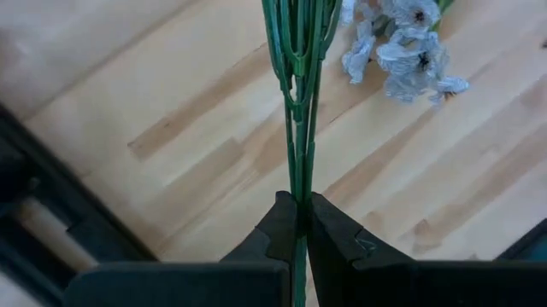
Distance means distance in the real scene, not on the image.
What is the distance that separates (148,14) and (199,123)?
0.09m

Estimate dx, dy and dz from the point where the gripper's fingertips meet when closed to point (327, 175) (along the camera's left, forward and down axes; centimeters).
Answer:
(-3.7, 14.3, -0.2)

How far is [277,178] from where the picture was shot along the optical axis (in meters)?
0.24

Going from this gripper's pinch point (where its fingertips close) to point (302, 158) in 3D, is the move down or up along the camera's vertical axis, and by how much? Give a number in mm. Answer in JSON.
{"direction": "up", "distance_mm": 18}

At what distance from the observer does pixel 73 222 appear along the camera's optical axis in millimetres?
205

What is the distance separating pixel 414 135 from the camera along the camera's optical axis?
260 mm

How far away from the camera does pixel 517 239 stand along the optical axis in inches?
12.07

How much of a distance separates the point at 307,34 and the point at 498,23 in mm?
267

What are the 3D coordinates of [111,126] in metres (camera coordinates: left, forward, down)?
(0.126, 0.212, -0.023)

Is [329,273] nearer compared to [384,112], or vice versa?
[329,273]

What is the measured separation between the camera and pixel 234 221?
24.5 cm

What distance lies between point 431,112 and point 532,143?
0.13 metres

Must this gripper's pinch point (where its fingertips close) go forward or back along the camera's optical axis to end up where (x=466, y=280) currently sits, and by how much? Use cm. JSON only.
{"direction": "back", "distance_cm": 7.4}

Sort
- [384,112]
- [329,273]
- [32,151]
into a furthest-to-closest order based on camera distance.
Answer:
[384,112]
[32,151]
[329,273]

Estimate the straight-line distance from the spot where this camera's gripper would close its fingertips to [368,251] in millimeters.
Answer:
48

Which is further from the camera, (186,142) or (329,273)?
(186,142)

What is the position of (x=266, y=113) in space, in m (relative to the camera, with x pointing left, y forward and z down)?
(0.008, 0.231, -0.035)

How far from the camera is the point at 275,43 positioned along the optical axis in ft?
0.31

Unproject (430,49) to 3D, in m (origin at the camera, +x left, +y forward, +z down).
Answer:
(-0.110, 0.196, -0.076)

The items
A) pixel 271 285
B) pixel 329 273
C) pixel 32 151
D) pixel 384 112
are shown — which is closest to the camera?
pixel 271 285

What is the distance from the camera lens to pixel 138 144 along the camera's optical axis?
21.8 centimetres

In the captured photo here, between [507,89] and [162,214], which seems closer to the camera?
[162,214]

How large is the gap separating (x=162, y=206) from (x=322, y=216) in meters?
0.18

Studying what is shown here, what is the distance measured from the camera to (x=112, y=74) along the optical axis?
0.673 feet

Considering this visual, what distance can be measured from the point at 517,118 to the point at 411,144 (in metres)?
0.12

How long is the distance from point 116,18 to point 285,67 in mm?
172

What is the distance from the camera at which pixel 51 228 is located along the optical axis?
0.21 metres
